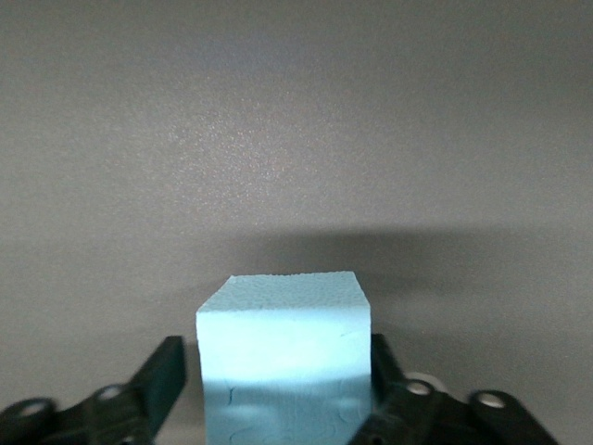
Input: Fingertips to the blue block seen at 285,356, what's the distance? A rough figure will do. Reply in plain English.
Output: Straight-line range from the fingertips to the blue block seen at 285,356: 0.06 m.
